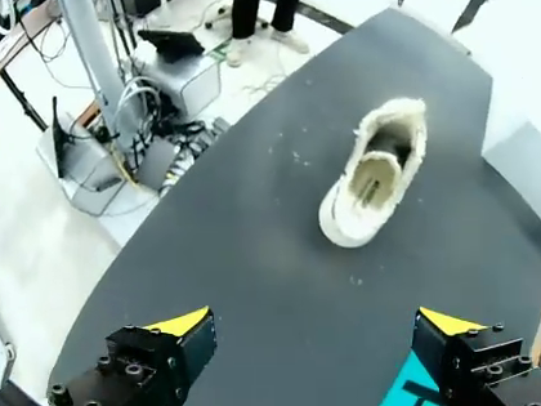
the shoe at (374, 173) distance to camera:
34 centimeters
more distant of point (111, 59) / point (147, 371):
Point (111, 59)
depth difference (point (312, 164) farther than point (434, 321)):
30 centimeters
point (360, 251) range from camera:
33 centimeters
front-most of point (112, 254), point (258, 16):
Point (112, 254)
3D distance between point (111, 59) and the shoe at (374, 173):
100 centimeters
